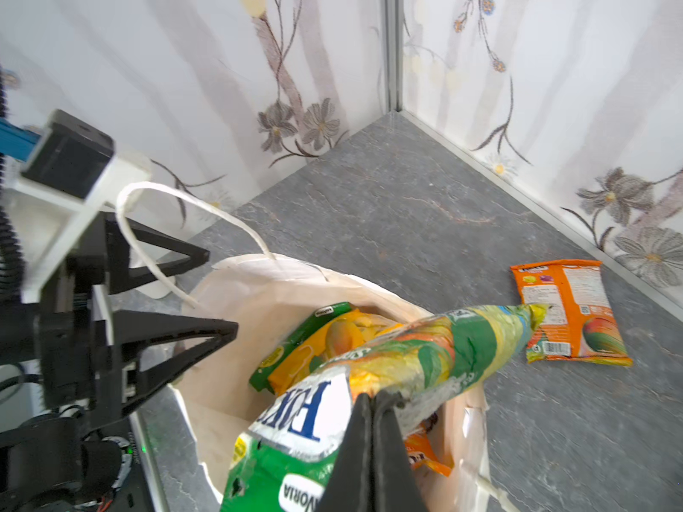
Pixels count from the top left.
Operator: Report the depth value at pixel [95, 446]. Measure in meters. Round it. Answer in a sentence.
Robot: Pixel [95, 446] sits 0.41 m from the camera.
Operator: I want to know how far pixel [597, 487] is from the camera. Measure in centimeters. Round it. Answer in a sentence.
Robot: Pixel [597, 487] has a depth from the camera of 33 cm.
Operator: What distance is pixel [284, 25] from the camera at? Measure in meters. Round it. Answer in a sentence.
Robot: The estimated depth of pixel [284, 25] from the camera is 0.49 m.
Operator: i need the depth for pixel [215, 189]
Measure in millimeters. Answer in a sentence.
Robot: Pixel [215, 189] sits 629 mm from the camera.
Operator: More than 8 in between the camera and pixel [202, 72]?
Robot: yes
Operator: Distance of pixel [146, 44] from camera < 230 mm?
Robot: no
